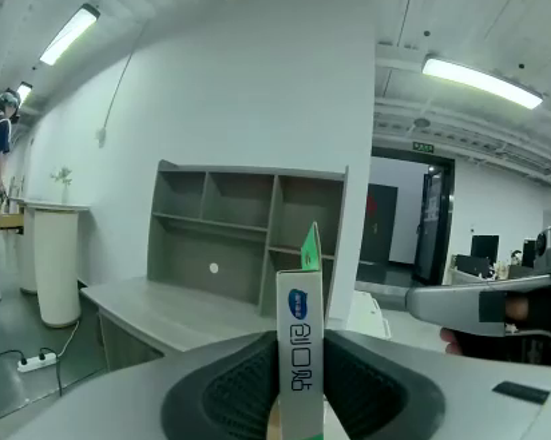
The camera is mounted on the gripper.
How far away from the viewer does the spot at (254, 187) sit? -> ~86.7 cm
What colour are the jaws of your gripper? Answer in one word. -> Black
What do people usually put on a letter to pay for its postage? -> A postage stamp
Can you tell me which is farther away, the point at (301, 300) or the spot at (360, 205)? -> the spot at (360, 205)
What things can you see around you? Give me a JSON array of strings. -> ["slim carton", "gripper jaws", "desk with shelves", "ceiling lights", "doorway", "exit sign", "power strip", "plant", "monitor"]
How much distance separates the camera from the spot at (264, 100)? -> ~89.0 cm
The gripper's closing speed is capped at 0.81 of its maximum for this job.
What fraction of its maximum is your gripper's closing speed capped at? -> 0.81 of maximum
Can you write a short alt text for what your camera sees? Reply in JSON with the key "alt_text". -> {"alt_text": "A gripper holding a slim carton upright in a room with a desk, shelves and an open doorway"}
